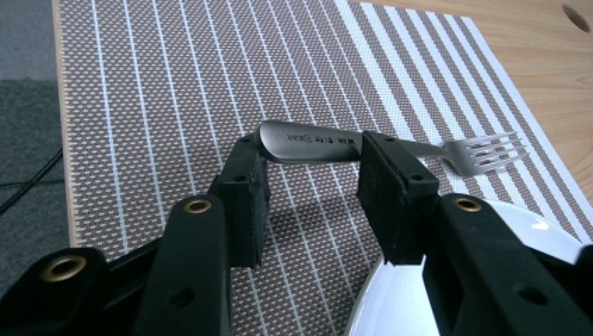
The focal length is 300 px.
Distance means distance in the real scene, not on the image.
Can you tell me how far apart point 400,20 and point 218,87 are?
159 mm

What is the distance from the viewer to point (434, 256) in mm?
76

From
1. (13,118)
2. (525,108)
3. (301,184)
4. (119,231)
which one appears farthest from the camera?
(13,118)

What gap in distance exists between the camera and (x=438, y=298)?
72mm

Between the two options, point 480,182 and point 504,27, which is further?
point 504,27

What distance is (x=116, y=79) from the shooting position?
12.7cm

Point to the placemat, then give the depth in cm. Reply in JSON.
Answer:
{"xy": [174, 72], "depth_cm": 13.8}

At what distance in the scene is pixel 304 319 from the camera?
11.5 centimetres

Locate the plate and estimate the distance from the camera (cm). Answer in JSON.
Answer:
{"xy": [546, 233], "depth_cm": 15.9}

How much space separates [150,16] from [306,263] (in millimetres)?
137

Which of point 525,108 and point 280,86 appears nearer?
point 280,86

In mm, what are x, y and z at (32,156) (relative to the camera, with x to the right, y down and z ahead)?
(-597, -28, 681)

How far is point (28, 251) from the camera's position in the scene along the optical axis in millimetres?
614

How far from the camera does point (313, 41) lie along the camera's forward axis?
18.1 centimetres

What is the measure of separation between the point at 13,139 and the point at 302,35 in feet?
2.678

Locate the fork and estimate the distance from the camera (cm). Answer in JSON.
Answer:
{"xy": [315, 144], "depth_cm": 10.5}

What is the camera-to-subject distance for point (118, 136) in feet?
0.389

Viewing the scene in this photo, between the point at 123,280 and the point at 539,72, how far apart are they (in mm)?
360

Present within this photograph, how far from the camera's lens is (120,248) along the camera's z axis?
0.104m

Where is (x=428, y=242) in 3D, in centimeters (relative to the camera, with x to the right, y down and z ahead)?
(3.5, 2.0, 8.0)
